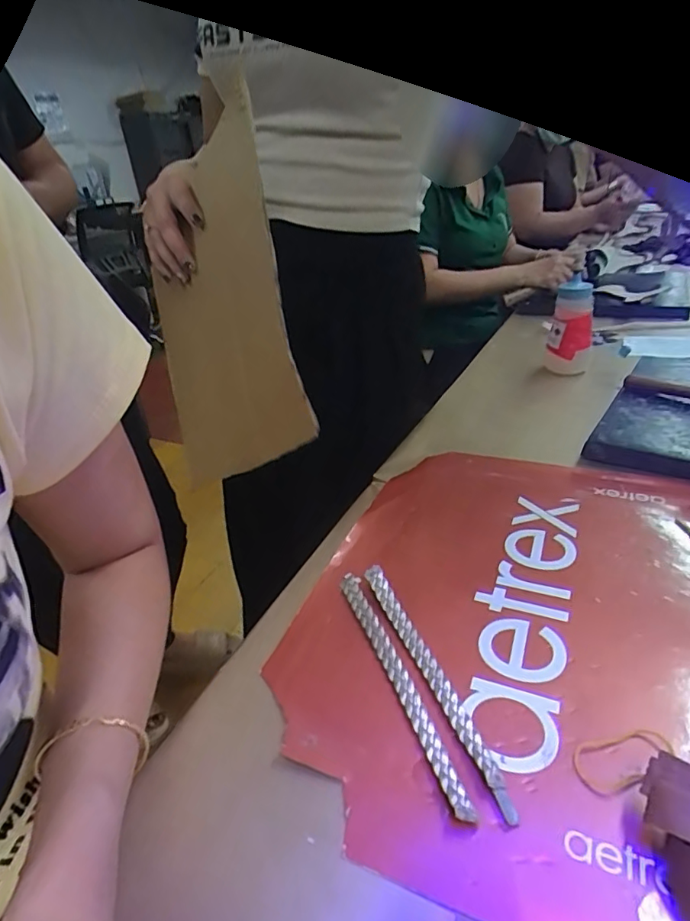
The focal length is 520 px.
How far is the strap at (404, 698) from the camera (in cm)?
33.9
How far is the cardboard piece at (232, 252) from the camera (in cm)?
48.2
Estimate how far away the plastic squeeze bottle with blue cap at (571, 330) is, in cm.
76.3
